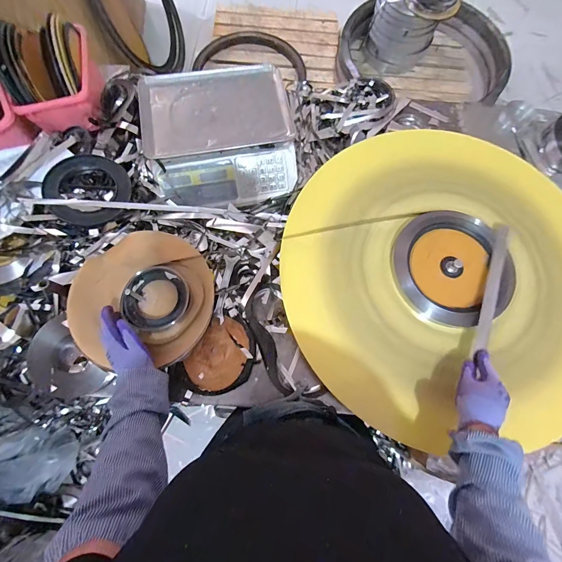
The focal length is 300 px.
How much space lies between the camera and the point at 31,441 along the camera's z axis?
115.7cm

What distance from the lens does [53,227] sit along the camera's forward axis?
0.65m

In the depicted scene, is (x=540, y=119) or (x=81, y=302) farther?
(x=540, y=119)

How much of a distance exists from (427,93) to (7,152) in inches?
75.91

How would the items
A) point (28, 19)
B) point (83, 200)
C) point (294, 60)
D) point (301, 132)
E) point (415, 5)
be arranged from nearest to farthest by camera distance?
point (83, 200)
point (301, 132)
point (28, 19)
point (415, 5)
point (294, 60)

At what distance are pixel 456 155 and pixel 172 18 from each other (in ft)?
6.83

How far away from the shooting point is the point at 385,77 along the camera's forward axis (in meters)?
1.71

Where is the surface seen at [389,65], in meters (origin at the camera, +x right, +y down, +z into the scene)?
(0.612, -1.218, 1.688)

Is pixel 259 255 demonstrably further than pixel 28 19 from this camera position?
No

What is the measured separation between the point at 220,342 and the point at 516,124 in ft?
3.35

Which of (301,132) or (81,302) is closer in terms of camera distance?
(81,302)

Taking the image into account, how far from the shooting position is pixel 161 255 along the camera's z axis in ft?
2.17

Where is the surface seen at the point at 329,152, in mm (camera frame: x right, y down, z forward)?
(130, -344, 805)

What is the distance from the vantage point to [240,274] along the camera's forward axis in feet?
2.28

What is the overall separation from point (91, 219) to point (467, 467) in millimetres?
848

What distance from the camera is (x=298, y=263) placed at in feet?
2.12

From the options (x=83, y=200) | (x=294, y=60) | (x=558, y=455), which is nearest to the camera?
(x=83, y=200)

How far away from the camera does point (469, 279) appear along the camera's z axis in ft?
2.14

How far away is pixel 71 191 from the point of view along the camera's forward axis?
2.246 ft

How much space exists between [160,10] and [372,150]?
2.16 metres

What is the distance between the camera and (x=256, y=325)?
67.0 centimetres

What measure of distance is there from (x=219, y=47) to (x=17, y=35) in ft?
4.08

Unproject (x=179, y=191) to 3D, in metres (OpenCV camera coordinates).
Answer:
(-0.235, -0.207, 0.693)
